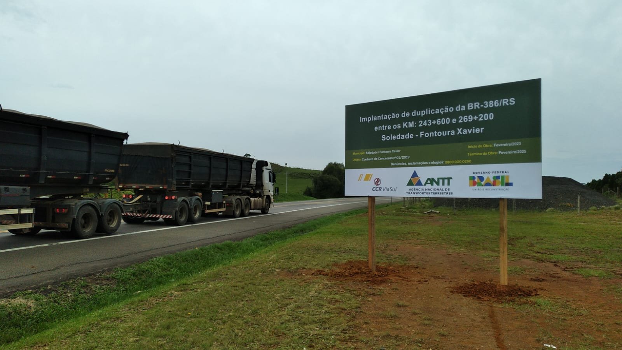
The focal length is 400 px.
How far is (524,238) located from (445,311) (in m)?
9.45

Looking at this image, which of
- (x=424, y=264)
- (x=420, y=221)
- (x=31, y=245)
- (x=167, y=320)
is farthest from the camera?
(x=420, y=221)

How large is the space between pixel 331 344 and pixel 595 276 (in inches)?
232

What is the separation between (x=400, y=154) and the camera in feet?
24.2

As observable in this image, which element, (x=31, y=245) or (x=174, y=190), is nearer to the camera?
(x=31, y=245)

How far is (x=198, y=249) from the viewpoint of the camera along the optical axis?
33.8 ft

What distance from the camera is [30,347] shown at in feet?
13.1

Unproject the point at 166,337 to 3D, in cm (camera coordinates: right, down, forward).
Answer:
(-149, 167, 414)

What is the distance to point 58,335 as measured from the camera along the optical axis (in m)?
4.25

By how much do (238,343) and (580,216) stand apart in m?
26.0

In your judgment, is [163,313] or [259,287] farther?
[259,287]

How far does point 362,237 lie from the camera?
12.5 meters

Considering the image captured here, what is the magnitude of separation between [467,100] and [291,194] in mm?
50776

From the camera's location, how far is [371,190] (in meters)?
7.64

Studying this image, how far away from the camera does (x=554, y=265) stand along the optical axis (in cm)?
841

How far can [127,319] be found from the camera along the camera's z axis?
185 inches

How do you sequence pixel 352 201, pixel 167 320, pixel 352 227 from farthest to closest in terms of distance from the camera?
pixel 352 201
pixel 352 227
pixel 167 320

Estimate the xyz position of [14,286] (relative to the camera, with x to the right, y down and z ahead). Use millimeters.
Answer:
(-4700, 1766, 6379)

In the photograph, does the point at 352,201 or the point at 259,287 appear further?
the point at 352,201

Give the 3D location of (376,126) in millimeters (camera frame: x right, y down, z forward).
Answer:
(1253, -924, 7738)

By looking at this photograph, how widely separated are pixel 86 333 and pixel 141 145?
1289 cm

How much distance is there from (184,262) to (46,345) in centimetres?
504

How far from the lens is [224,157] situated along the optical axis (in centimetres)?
2006
